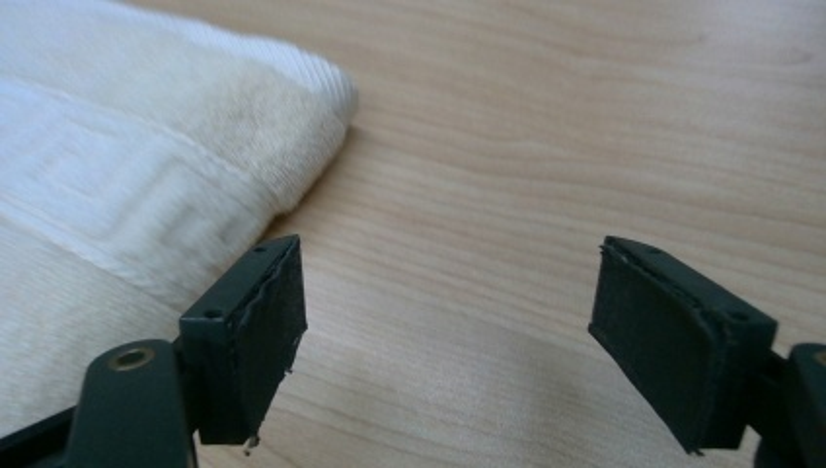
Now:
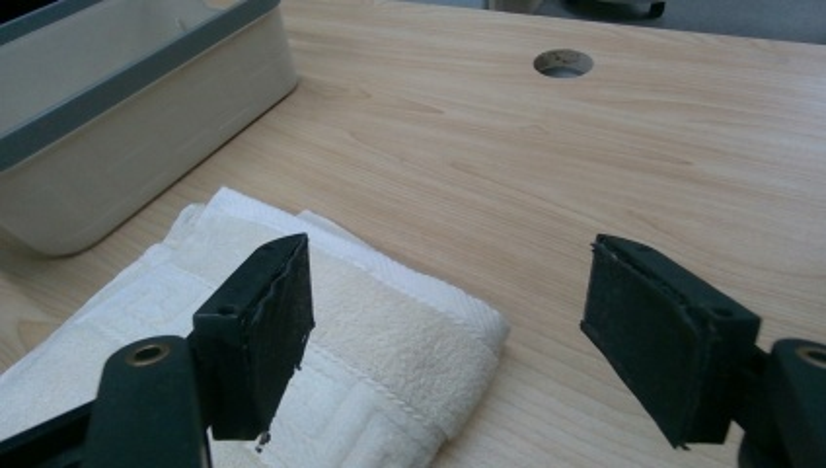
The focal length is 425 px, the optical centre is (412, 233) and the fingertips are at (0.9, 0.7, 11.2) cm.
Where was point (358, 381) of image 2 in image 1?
[151, 132]
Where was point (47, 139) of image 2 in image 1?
out of view
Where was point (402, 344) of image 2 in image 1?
[211, 91]
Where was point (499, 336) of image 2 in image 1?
[342, 97]
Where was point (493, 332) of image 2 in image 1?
[334, 91]
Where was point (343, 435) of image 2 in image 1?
[129, 185]
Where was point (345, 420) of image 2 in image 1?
[132, 169]
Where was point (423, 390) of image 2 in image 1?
[239, 141]
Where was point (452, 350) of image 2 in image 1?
[278, 101]
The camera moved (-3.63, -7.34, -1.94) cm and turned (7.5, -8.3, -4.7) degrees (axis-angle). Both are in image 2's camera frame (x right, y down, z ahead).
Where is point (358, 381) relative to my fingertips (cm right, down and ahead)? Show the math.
Match in image 1: (151, 132)
Lens distortion: small
Corrected for the turn = (151, 132) rotated by (-7.5, 8.3, 4.7) degrees = (240, 178)
Shift in y = 178 − 381 = -203 px
Pixels from centre = 178 − 233 = -55 px
Depth = (focal length × move down − pixels from centre × move ahead) ÷ shift = (425 × (-7.34) − (-55) × (-1.94)) ÷ (-203) = (-3119.5 − 106.7) ÷ (-203) = -3226.2 ÷ (-203) = 15.9 cm
Right of the camera = (x − centre x) × depth ÷ focal length = (358 − 412) × 15.9 ÷ 425 = -2.0 cm
Down from the camera = (y − centre y) × depth ÷ focal length = (381 − 233) × 15.9 ÷ 425 = 5.5 cm
From the fingertips = (right, down, depth) − fingertips = (-2.0, 5.5, 15.9) − (0.9, 0.7, 11.2) = (-2.9, 4.8, 4.7) cm
If I closed now, would that point be between the fingertips? no
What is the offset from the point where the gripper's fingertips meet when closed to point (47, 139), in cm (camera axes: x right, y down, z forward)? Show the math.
Match in image 1: out of view, so can't triangulate
Depth by eye ≈ 23.6 cm
Right of the camera ≈ -20.5 cm
Down from the camera ≈ -5.3 cm
From the fingertips = (right, down, depth) − fingertips = (-20.5, -5.3, 23.6) − (0.9, 0.7, 11.2) = (-21.4, -6.0, 12.4) cm
If I closed now, would that point be between the fingertips? no
